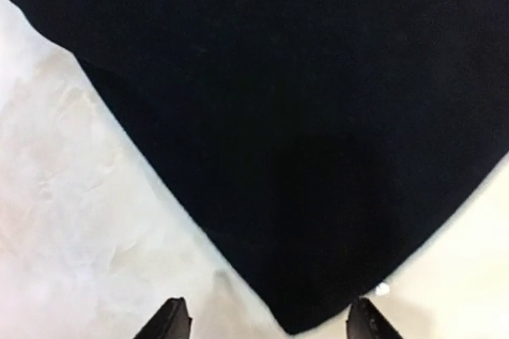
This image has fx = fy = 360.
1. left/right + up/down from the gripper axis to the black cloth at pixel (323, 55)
Right 0.8 in, then up 2.3 in.
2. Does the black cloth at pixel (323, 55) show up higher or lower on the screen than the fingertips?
Higher.
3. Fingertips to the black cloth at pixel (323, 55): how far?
3.4 in.
